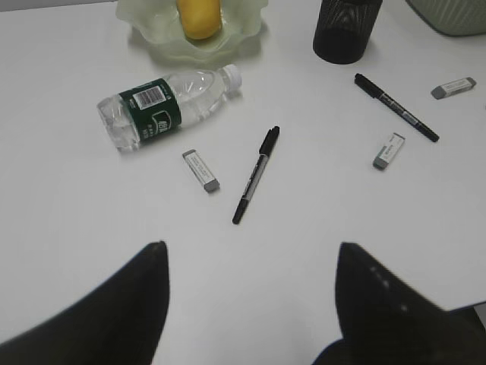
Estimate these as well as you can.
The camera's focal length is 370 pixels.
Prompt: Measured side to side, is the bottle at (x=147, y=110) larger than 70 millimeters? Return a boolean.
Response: False

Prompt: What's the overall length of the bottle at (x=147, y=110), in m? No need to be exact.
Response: around 0.17 meters

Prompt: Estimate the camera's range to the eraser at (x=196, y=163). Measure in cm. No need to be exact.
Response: Looks like 42 centimeters.

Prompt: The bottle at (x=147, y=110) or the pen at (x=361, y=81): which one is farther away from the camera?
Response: The pen, it's more distant.

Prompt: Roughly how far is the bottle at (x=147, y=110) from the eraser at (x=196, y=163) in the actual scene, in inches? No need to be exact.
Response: That's roughly 3 inches.

